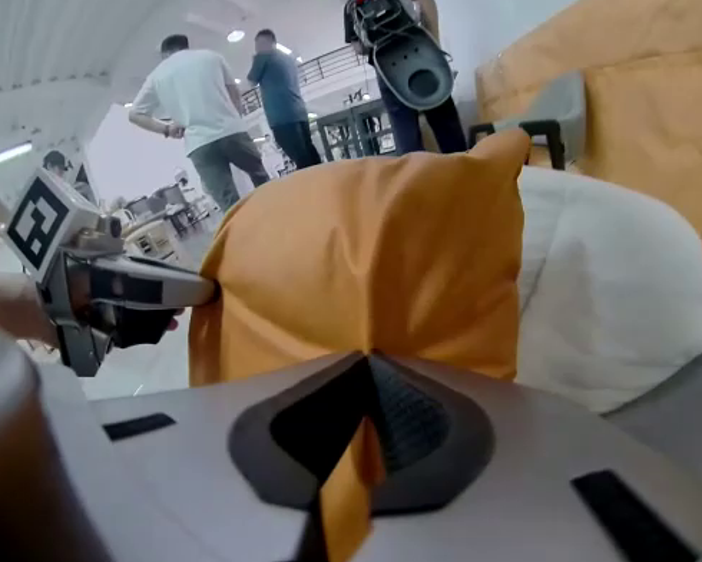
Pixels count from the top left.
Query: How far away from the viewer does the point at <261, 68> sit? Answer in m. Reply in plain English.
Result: The depth of the point at <261, 68> is 1.223 m.
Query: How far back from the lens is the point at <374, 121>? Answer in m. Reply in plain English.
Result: The distance between the lens and the point at <374, 121> is 1.921 m.
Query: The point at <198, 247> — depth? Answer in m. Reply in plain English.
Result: Seen from the camera, the point at <198, 247> lies at a depth of 2.512 m.
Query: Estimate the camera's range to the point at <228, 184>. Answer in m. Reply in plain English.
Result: The scene depth at the point at <228, 184> is 1.161 m.
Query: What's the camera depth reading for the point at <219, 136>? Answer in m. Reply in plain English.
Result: The point at <219, 136> sits 0.972 m from the camera.
